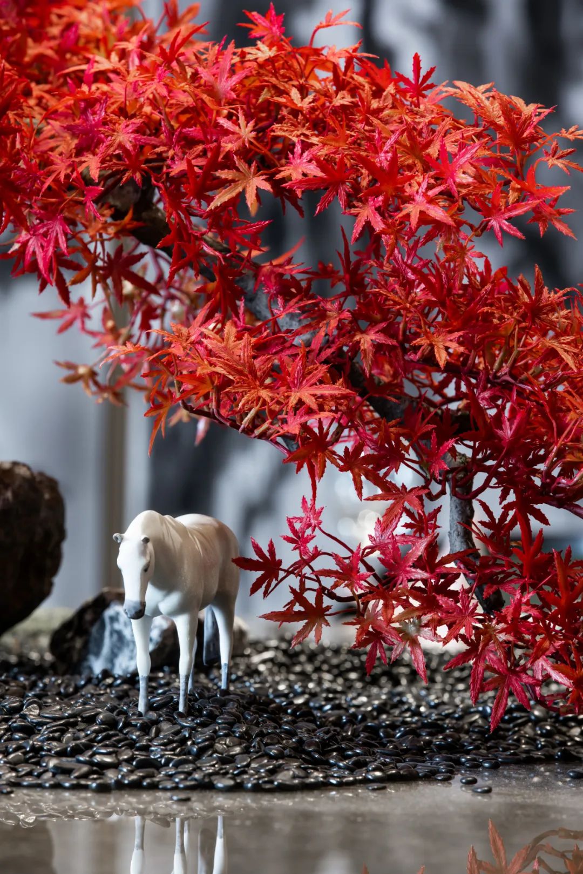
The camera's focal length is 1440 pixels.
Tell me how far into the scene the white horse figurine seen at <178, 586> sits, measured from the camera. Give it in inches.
25.0 in
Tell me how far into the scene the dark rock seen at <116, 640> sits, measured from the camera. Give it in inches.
30.9 in
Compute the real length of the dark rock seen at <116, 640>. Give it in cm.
10.8 cm
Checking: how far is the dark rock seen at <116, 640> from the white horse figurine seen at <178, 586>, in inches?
6.4 in
